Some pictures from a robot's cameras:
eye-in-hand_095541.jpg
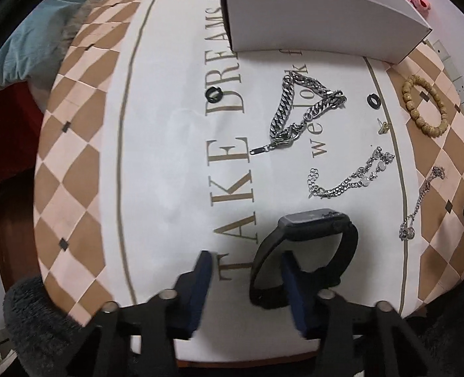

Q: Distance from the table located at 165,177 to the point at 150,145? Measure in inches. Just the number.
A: 1
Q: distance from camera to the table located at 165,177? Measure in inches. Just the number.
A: 5
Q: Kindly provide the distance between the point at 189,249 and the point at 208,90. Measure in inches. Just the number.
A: 5
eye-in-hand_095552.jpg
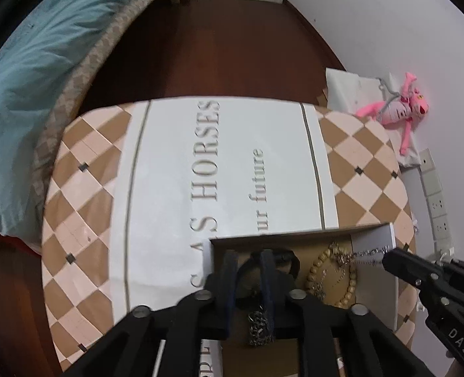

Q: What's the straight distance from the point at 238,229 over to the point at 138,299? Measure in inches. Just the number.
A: 5
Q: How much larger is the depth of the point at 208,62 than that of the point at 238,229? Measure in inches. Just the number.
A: 28
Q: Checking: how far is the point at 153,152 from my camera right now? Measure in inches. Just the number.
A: 9
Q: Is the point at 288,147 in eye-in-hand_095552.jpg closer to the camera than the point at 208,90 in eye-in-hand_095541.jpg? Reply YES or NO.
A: NO
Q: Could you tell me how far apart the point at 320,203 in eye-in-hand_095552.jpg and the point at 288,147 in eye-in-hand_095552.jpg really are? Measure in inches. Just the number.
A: 3
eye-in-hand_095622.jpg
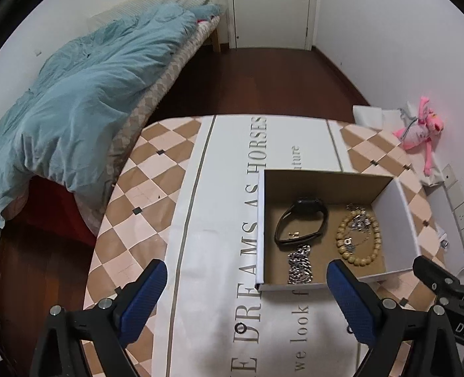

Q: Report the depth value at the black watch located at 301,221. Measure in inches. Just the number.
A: 10
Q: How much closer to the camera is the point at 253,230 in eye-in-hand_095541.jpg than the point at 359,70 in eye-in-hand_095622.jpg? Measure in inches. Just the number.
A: 36
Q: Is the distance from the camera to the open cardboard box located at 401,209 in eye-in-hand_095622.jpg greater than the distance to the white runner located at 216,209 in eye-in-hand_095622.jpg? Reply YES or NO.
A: NO
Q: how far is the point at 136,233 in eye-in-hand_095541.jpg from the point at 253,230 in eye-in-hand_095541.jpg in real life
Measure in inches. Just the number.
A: 3
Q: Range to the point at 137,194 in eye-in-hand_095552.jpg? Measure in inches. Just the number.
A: 9
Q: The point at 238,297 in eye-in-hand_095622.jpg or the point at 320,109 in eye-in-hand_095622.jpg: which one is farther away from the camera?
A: point at 320,109 in eye-in-hand_095622.jpg
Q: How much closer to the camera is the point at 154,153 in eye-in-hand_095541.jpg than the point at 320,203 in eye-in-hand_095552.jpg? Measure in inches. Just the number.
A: 4
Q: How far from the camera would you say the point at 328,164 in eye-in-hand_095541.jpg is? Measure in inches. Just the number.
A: 5
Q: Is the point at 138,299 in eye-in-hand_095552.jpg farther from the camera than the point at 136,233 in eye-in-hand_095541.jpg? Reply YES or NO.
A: YES
